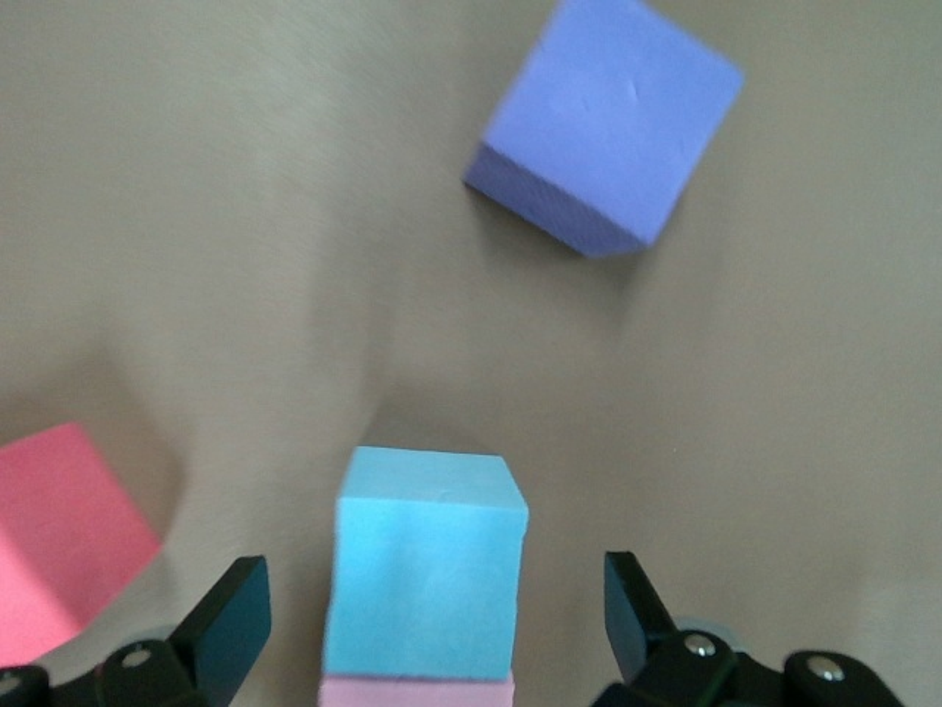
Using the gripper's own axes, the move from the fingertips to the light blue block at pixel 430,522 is 0.2 centimeters left, 0.8 centimeters up and 1.0 centimeters forward.
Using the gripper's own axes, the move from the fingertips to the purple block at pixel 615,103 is 5.3 centimeters right, 13.3 centimeters up and 2.0 centimeters forward.
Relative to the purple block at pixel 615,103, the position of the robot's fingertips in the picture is lower.
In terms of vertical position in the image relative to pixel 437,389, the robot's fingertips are further down.
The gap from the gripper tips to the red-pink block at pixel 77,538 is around 12.1 centimeters.
